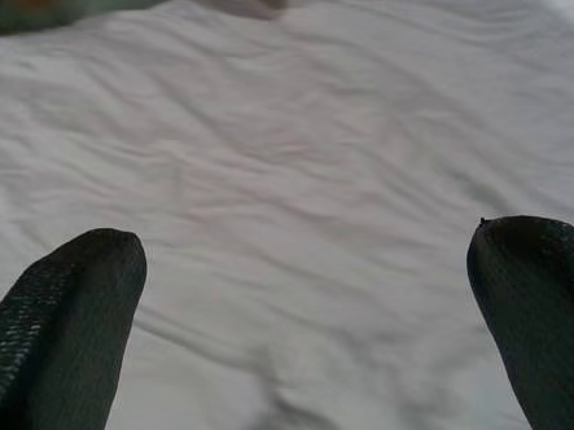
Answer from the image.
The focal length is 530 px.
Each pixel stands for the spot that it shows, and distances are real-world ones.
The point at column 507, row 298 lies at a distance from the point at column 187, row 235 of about 46 cm.
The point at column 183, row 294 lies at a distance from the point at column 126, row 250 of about 38 cm.
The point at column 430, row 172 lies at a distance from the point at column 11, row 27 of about 81 cm.
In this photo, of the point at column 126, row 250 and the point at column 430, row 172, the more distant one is the point at column 430, row 172.
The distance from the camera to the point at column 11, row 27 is 93 cm.
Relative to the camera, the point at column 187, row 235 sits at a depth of 53 cm.
